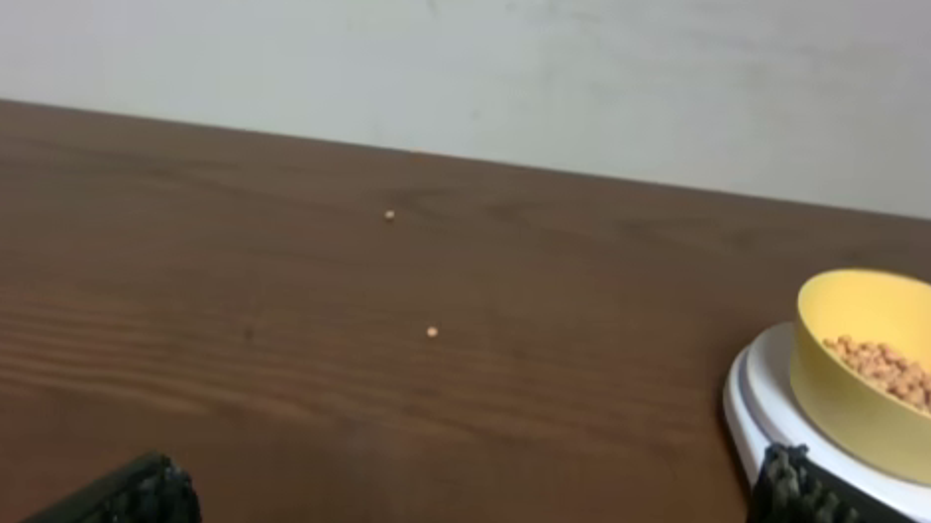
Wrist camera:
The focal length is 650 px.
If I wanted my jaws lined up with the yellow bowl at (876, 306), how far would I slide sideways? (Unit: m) right by 0.217
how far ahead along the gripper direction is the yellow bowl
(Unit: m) 0.234
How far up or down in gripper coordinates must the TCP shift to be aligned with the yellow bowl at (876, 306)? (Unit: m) down by 0.101
